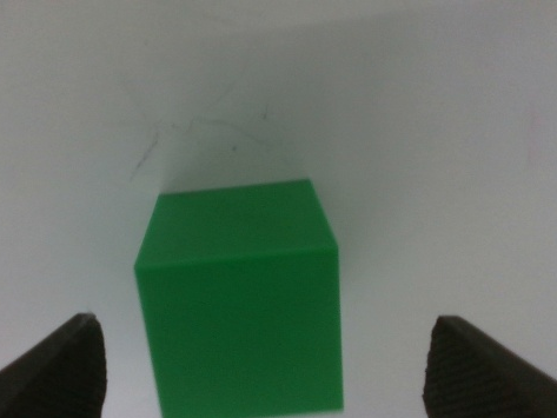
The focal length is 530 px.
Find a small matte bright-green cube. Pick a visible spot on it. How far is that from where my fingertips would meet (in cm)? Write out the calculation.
Where the fingertips would meet: pixel (264, 358), depth ≈ 11.9 cm
Small matte bright-green cube: pixel (239, 299), depth ≈ 12.5 cm
Forward = object depth − fingertip depth = 12.5 − 11.9 = 0.6 cm
Right of the fingertips ≈ -0.5 cm
Down from the fingertips ≈ -1.2 cm
Straight-line distance = √(forward² + right² + down²) = √(0.6² + (-0.5)² + (-1.2)²) = 1.4 cm
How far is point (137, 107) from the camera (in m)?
0.16
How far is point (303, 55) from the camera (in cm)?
15.2
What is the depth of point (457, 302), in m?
0.18
